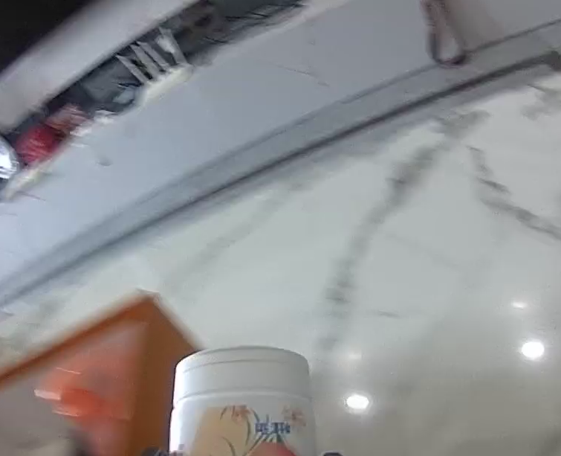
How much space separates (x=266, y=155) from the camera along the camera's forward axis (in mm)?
1711

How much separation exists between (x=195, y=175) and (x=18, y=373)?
5.068 ft

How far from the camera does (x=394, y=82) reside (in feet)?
5.486

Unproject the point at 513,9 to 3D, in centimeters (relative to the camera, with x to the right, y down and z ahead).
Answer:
(70.1, -68.7, 149.9)

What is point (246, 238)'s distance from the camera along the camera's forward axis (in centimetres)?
56.1

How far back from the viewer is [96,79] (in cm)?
196.8

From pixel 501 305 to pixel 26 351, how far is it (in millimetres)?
563

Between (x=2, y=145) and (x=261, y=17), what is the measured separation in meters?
1.160

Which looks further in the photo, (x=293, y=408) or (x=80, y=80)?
(x=80, y=80)

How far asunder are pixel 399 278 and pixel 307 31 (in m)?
1.363

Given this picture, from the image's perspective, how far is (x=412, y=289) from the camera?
1.279 ft

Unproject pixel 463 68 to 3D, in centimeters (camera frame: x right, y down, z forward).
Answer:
(53.4, -48.5, 154.1)

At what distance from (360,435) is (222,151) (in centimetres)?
160.6

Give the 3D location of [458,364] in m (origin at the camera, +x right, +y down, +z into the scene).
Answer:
(0.109, 0.080, 0.320)

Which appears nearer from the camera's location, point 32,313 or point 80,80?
point 32,313

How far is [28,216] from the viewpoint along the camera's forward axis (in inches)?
80.81

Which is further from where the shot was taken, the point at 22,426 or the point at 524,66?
the point at 524,66

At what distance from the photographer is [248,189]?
63.16 inches

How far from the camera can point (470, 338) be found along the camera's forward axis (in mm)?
331

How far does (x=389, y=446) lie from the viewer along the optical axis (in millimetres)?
298

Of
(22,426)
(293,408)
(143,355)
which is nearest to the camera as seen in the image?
(293,408)

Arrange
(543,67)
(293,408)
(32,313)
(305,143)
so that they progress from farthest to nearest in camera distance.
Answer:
1. (305,143)
2. (543,67)
3. (32,313)
4. (293,408)

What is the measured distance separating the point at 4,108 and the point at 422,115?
1598 mm
